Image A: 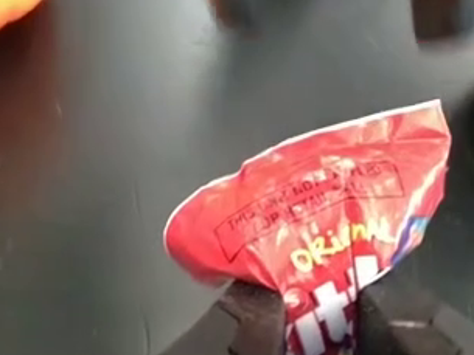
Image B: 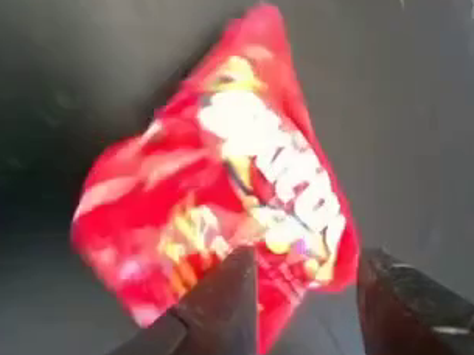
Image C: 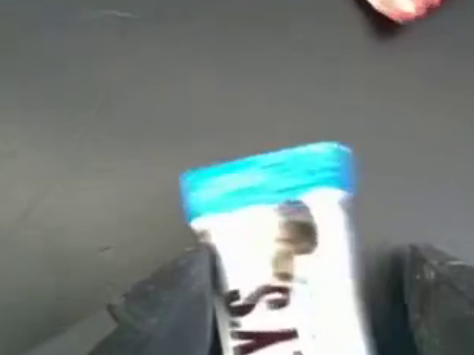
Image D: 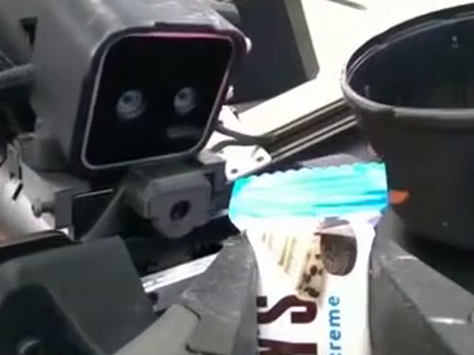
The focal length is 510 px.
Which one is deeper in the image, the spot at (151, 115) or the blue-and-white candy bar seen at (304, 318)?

The spot at (151, 115) is further away.

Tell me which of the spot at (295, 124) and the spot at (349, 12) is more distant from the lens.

The more distant is the spot at (349, 12).

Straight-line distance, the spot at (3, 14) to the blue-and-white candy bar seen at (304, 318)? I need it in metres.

Looks like 0.140 metres.

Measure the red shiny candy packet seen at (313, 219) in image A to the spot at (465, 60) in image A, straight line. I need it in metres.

Best guess: 0.383 metres.

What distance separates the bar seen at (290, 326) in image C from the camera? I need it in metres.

Estimated at 0.100 metres.

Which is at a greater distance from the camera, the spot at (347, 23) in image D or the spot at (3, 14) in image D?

The spot at (347, 23) in image D.

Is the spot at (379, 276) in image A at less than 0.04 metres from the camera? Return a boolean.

false

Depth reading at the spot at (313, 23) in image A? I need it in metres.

I'd say 0.366 metres.

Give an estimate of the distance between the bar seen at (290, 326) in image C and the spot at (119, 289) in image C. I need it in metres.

It's about 0.041 metres.

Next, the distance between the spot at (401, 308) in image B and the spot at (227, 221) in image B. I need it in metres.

It's about 0.044 metres.

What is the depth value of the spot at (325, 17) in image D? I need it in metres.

It's 3.475 metres away.

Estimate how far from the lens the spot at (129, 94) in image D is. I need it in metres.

0.132 metres.

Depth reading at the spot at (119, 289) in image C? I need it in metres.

It's 0.116 metres away.

